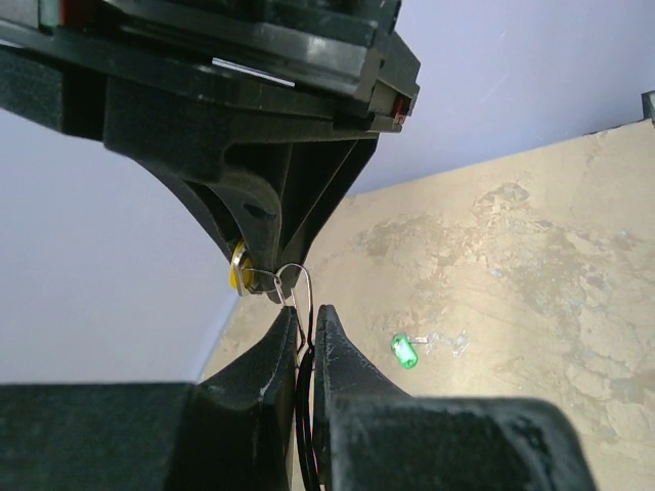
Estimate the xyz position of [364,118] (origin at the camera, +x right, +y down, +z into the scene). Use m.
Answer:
(0.008, -0.033, 0.102)

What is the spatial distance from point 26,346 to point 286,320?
1.918ft

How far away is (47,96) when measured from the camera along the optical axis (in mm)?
66

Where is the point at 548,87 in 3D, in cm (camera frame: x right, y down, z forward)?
(33.0, -24.7, 60.3)

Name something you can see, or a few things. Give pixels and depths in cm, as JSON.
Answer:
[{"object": "green key", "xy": [404, 352], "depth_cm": 51.2}, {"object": "table", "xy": [532, 256], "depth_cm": 51.3}]

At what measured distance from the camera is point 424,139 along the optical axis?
0.73m

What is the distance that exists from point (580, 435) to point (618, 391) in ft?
0.18

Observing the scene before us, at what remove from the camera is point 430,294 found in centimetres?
55.9

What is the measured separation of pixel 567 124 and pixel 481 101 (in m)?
0.14

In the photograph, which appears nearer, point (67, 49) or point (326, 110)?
point (67, 49)

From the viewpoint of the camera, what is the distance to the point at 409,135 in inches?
28.88

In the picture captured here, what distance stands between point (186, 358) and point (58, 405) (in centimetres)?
75.4

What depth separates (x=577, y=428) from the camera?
0.36m

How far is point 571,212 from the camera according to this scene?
52.5 centimetres

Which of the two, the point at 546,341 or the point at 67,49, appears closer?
the point at 67,49

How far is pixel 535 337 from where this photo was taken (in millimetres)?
441

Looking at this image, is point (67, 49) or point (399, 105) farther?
point (399, 105)

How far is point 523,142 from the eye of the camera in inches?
26.78
